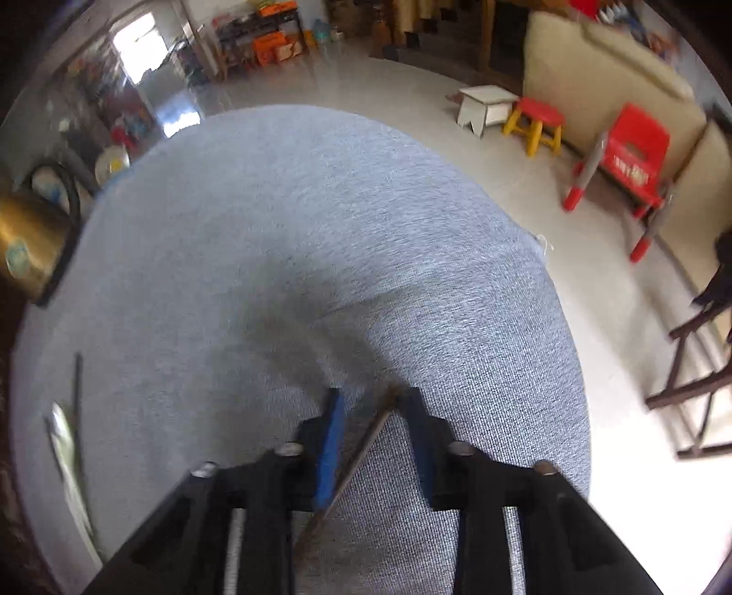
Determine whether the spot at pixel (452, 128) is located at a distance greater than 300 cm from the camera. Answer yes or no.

no

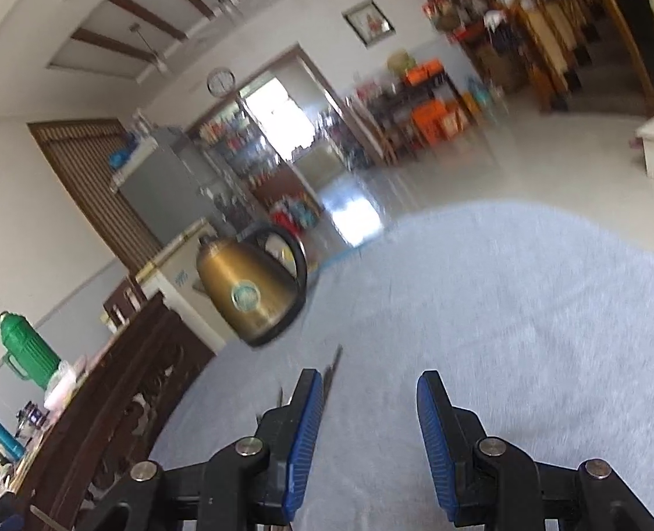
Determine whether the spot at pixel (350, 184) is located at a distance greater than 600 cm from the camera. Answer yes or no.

no

